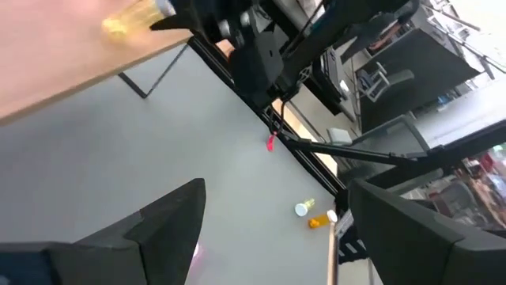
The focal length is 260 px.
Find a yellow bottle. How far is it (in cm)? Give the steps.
Location: (327, 218)
Edge pixels: (308, 224), (336, 215)
Size in the image = √((336 - 308)² + (224 - 215)²) = 29 px
Actual size ≈ 6.5 cm
Distance = focal length × actual size / size in the image = 260 × 6.5 / 29 = 58.3 cm
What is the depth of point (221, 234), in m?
0.402
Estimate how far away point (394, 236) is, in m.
0.077
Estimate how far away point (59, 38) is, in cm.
20.4
